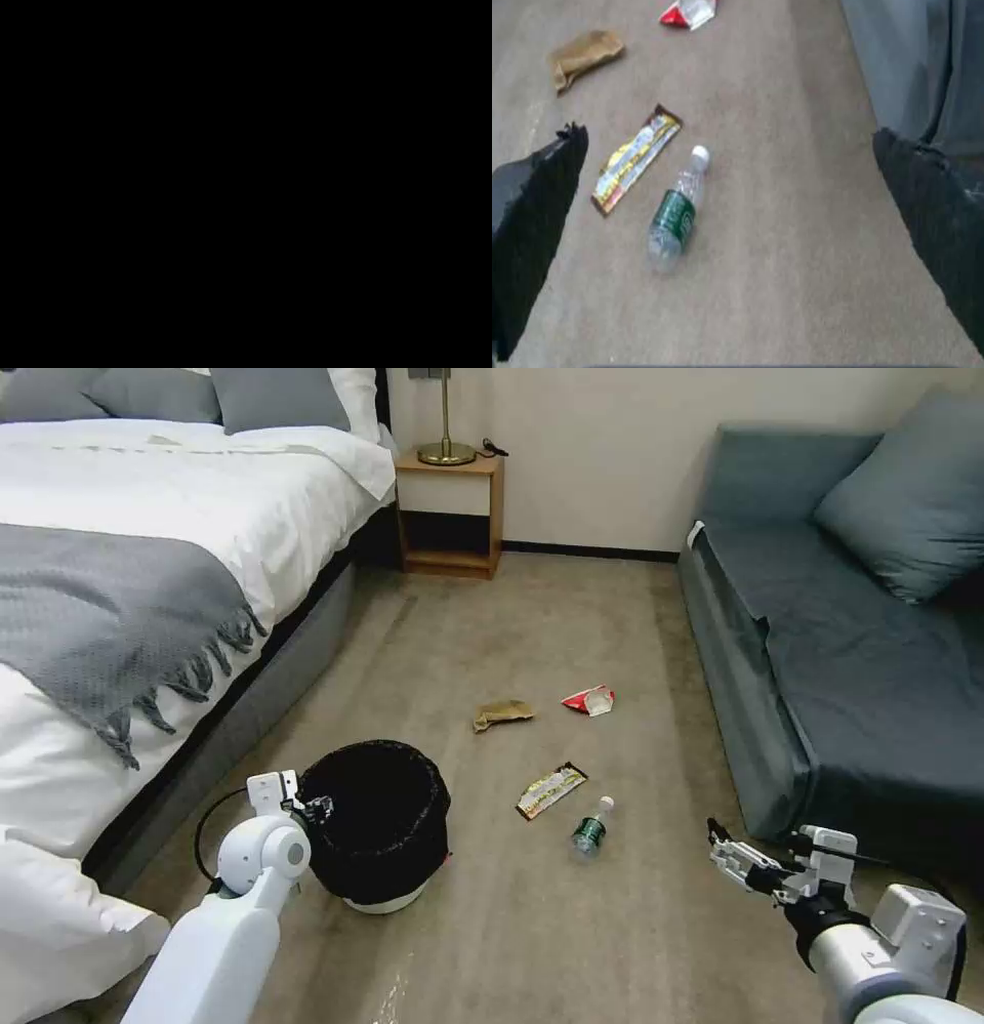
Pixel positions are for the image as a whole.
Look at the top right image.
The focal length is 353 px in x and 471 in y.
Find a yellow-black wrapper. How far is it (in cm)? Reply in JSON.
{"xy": [634, 161], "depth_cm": 68.9}
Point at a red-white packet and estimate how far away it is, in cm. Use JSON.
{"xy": [689, 5], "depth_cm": 88.4}
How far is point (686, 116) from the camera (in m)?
0.736
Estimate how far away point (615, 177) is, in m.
0.678
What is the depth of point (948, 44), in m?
0.383
